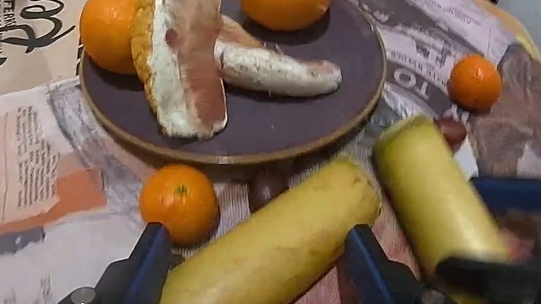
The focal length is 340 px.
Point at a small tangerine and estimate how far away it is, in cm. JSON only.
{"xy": [178, 203], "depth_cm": 13.0}
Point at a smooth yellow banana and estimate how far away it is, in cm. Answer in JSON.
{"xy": [260, 262], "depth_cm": 10.9}
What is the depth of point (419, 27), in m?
0.249
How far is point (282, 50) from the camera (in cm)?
21.8
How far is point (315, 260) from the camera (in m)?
0.115
